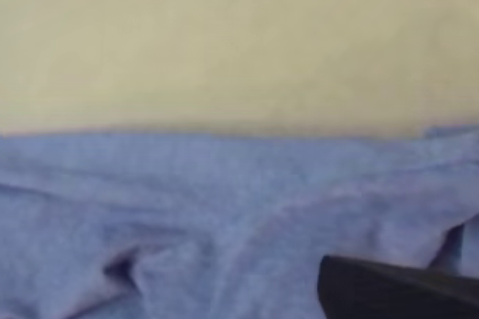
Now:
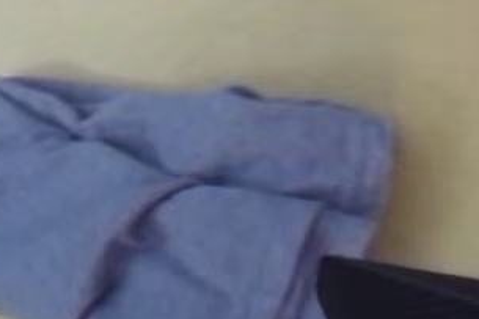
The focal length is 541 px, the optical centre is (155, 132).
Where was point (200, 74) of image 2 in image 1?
[152, 106]
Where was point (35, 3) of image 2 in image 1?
out of view
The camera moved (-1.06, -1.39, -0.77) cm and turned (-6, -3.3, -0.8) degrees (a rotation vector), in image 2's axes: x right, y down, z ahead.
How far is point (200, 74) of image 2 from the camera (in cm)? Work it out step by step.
Match in image 1: (152, 106)
Lens distortion: small
Corrected for the turn = (152, 106) rotated by (6, 3.3, 0.8) degrees = (184, 49)
Disparity in y = 49 - 74 = -25 px
Pixels from centre = 49 - 132 = -83 px
Depth = (focal length * move down - pixels from centre * move ahead) / disparity = (541 * (-1.39) - (-83) * (-0.77)) / (-25) = (-751.99 - 63.91) / (-25) = -815.9 / (-25) = 32.6 cm
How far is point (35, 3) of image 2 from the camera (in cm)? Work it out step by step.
Match in image 1: out of view, so can't triangulate
Depth ≈ 41.5 cm
